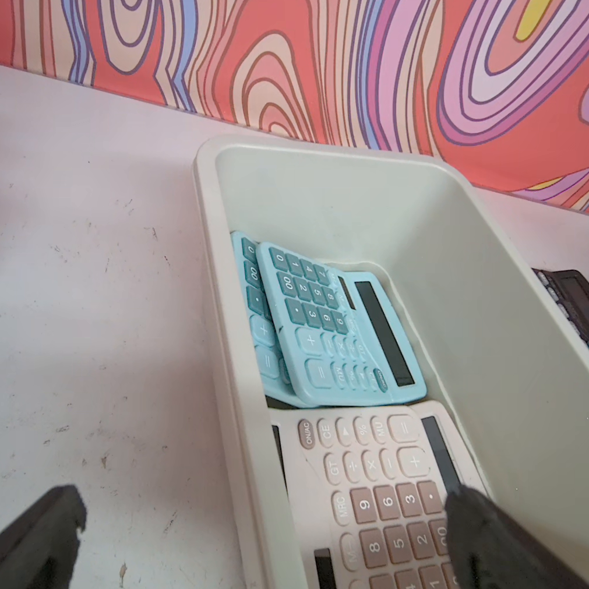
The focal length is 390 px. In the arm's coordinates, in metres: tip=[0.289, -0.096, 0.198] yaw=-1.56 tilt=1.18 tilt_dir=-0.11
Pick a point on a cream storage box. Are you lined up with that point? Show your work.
Cream storage box: pixel (503, 284)
Spot straight below the gripper: (176, 585)
Offset right in the picture ≈ 0.189 m
Offset up in the picture ≈ 0.152 m
Picture right, in the arm's axes = (cos(yaw), sin(yaw)) = (cos(-1.56), sin(-1.56)) = (0.011, -1.000)
Picture up, in the arm's axes = (-sin(yaw), cos(yaw)) = (1.000, 0.011)
Move = offset right × picture right + offset up × picture up = 0.189 × (0.011, -1.000) + 0.152 × (1.000, 0.011) = (0.154, -0.187) m
Goal = tip + move = (0.289, -0.096) + (0.154, -0.187) = (0.443, -0.283) m
Length of the move = √(0.154² + (-0.187)²) = 0.242 m
Lined up (within 0.02 m)? 0.242 ≥ 0.02, so no
